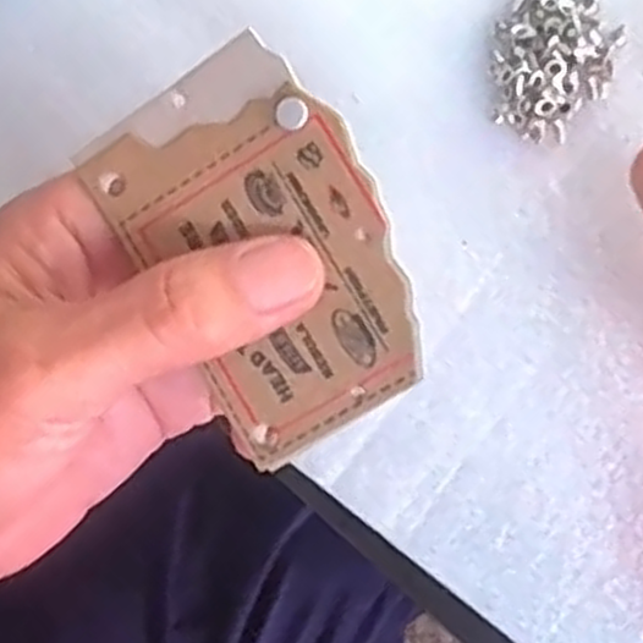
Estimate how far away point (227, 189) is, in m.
0.208
